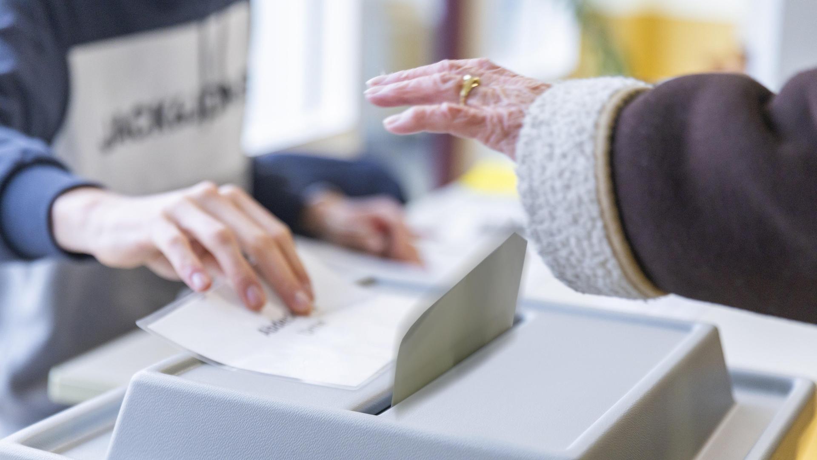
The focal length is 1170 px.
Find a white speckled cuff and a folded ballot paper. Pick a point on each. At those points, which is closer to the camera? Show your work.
White speckled cuff: at (578, 187), depth ~ 74.2 cm
Folded ballot paper: at (289, 337), depth ~ 84.9 cm
Compare the depths: 74.2 < 84.9
Closer to the camera: white speckled cuff
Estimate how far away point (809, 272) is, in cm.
70.8
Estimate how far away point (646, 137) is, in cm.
72.4
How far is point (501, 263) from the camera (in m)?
0.809
